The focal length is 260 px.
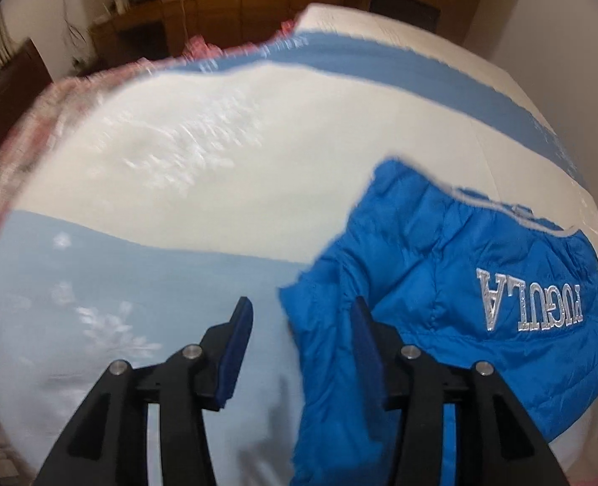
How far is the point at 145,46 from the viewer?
4.702 ft

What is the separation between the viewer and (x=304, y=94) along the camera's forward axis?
34.0 centimetres

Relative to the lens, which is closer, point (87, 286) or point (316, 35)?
point (87, 286)

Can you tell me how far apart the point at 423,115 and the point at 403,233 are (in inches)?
11.49

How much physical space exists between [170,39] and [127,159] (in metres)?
2.187

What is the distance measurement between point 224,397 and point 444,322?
16.8 centimetres

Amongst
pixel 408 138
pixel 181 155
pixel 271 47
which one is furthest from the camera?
pixel 271 47

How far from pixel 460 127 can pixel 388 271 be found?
14.36 inches

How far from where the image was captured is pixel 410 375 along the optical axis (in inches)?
2.61

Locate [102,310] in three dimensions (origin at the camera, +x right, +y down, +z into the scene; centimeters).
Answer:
(-18.9, 6.5, 18.7)

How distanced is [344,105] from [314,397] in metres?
0.362

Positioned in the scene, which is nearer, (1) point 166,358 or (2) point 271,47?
(1) point 166,358

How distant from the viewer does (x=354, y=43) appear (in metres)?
0.476

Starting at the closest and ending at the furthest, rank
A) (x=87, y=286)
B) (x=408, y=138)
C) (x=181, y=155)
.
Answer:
(x=87, y=286), (x=181, y=155), (x=408, y=138)

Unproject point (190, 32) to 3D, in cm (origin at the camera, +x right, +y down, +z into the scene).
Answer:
(-90.0, -172.3, 143.2)

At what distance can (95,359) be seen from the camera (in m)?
0.165

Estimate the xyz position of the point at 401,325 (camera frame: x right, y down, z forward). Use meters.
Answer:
(0.075, 0.060, 0.170)

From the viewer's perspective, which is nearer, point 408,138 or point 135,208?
point 135,208

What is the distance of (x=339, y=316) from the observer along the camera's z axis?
0.163 m

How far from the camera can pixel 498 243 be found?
0.189m

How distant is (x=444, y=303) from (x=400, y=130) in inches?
10.33

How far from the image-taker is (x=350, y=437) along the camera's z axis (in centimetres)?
12.9

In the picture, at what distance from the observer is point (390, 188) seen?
7.88 inches
